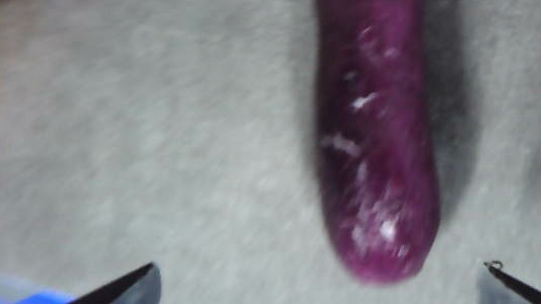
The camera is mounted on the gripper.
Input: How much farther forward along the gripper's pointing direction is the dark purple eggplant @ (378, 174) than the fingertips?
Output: 1.5 cm
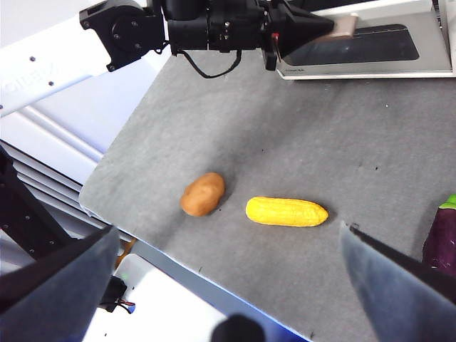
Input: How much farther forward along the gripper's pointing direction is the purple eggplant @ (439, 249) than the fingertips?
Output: 18.0 cm
